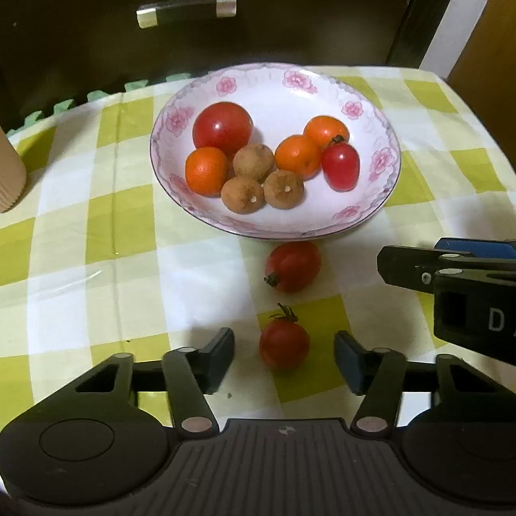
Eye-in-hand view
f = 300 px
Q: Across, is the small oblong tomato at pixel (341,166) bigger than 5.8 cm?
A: no
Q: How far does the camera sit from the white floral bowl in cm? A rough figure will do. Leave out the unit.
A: 23
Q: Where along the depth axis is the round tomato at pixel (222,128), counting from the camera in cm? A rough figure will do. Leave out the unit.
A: 18
